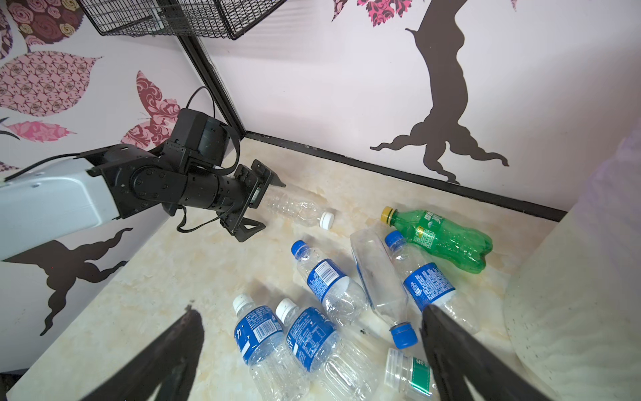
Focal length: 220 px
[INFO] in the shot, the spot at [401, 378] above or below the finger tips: below
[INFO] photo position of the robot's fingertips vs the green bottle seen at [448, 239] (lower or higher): lower
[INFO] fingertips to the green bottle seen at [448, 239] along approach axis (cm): 20.9
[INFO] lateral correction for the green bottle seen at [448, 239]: right
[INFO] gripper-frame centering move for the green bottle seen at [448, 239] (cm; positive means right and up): (21.1, -12.7)
